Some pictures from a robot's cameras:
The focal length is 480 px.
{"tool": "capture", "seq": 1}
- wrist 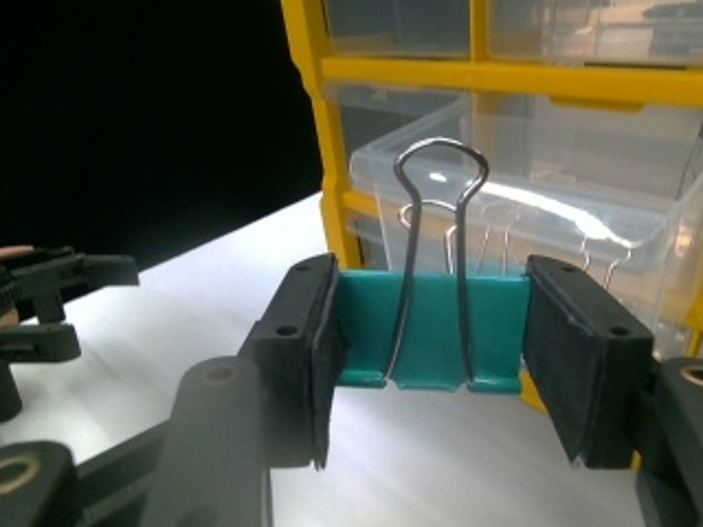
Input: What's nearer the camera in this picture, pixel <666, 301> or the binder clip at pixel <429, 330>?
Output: binder clip at pixel <429, 330>
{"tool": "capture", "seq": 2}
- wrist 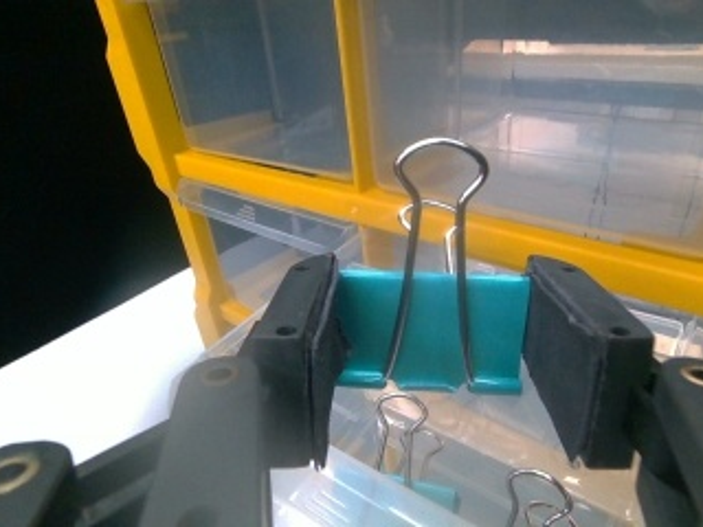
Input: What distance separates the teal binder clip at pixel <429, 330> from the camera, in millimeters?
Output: 101
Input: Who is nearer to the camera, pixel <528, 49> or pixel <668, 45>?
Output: pixel <668, 45>
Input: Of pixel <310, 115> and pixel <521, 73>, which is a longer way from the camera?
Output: pixel <310, 115>
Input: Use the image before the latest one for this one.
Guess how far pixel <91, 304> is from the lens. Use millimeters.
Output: 515
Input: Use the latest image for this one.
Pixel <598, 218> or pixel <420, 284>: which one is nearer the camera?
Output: pixel <420, 284>
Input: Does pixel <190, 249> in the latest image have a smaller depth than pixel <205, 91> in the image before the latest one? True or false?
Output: True.
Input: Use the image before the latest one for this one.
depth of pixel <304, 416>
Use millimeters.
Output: 74
